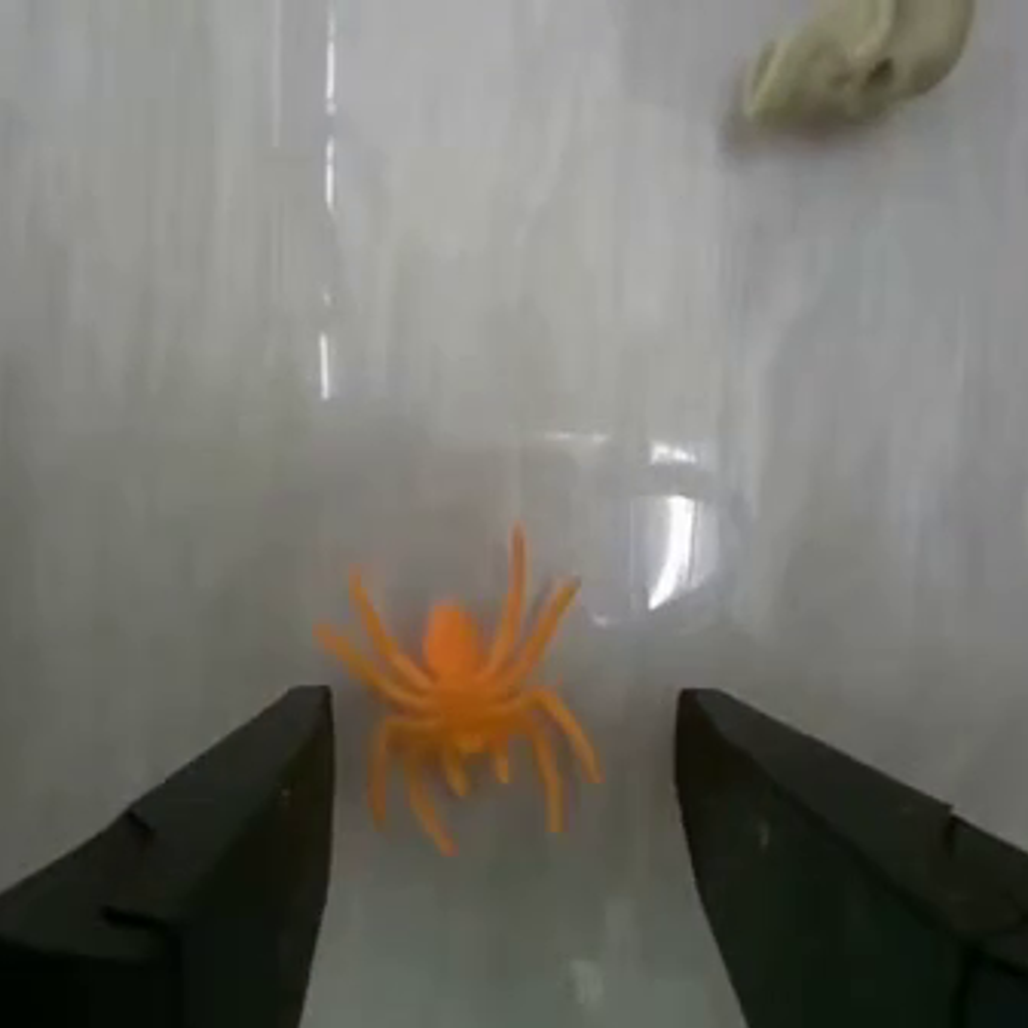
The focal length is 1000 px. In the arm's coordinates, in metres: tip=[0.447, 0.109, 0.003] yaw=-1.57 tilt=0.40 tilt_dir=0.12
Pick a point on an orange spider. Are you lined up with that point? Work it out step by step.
Orange spider: at (457, 689)
Going straight down, the gripper lands at: (510, 732)
Error right in the image: about -0.006 m
Error up in the image: about 0.005 m
Image right, in the arm's axes = (cos(yaw), sin(yaw)) = (cos(-1.57), sin(-1.57)) = (0.001, -1.000)
Image up, in the arm's axes = (-sin(yaw), cos(yaw)) = (1.000, 0.001)
Move = error right * image right + error up * image up = -0.006 * (0.001, -1.000) + 0.005 * (1.000, 0.001) = (0.005, 0.006) m
New position = tip + move = (0.447, 0.109) + (0.005, 0.006) = (0.452, 0.115) m
Distance to move = sqrt(0.005^2 + 0.006^2) = 0.008 m
Lined up (within 0.02 m)? 0.008 < 0.02, so yes
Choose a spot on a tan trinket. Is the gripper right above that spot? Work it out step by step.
Tan trinket: at (845, 62)
Going straight down, the gripper lands at: (510, 732)
Error right in the image: about 0.035 m
Error up in the image: about 0.070 m
Image right, in the arm's axes = (cos(yaw), sin(yaw)) = (cos(-1.57), sin(-1.57)) = (0.001, -1.000)
Image up, in the arm's axes = (-sin(yaw), cos(yaw)) = (1.000, 0.001)
Move = error right * image right + error up * image up = 0.035 * (0.001, -1.000) + 0.070 * (1.000, 0.001) = (0.070, -0.035) m
New position = tip + move = (0.447, 0.109) + (0.070, -0.035) = (0.517, 0.074) m
Distance to move = sqrt(0.070^2 + (-0.035)^2) = 0.078 m
Lined up (within 0.02 m)? 0.078 >= 0.02, so no
